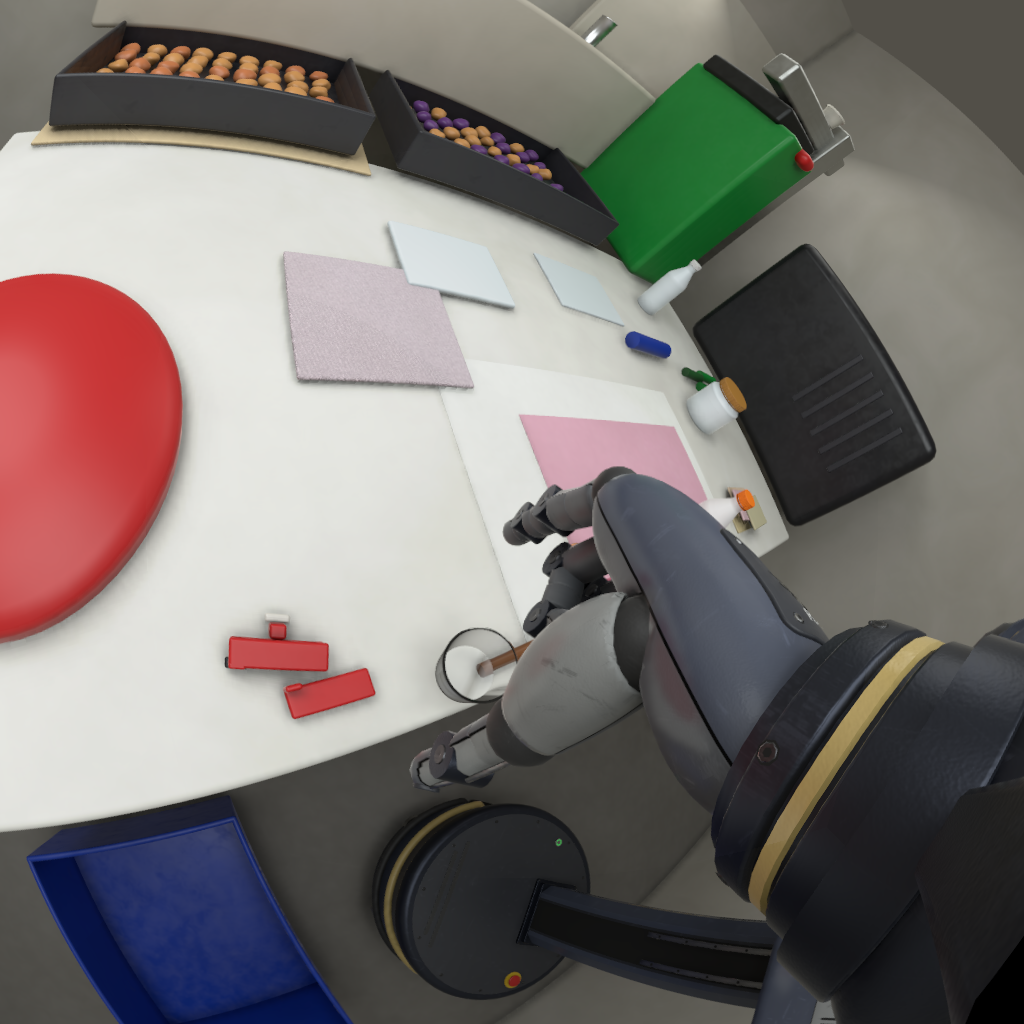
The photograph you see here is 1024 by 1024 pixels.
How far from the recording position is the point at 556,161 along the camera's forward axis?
127.4 centimetres

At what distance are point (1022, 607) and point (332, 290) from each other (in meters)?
2.362

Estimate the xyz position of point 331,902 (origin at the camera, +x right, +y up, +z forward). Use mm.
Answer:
(-435, -940, 784)

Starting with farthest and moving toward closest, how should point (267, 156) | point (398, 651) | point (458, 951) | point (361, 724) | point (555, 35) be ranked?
point (555, 35) → point (458, 951) → point (267, 156) → point (398, 651) → point (361, 724)

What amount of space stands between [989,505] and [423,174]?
7.062 ft

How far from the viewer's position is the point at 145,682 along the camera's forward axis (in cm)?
28.2

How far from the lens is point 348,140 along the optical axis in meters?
0.674

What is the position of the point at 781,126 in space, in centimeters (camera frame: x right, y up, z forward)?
(77.7, 111.2, 85.4)

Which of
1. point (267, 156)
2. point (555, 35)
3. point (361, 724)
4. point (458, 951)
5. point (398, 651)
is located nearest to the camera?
point (361, 724)

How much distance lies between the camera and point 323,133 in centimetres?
63.6

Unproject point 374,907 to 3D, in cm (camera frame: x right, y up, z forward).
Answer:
(-31.4, -90.4, 76.2)

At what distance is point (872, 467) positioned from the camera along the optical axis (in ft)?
3.468

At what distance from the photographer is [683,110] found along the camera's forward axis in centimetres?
105.7

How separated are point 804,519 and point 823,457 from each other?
20.1 centimetres

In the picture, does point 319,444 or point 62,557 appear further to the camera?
point 319,444

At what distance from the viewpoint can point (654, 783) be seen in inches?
60.33

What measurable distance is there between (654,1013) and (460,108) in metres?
2.626

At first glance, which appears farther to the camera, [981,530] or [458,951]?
[981,530]

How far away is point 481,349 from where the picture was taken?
713 mm

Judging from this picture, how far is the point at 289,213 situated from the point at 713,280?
1964 millimetres

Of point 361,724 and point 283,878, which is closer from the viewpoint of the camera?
point 361,724

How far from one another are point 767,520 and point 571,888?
1116mm

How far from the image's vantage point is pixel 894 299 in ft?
4.232
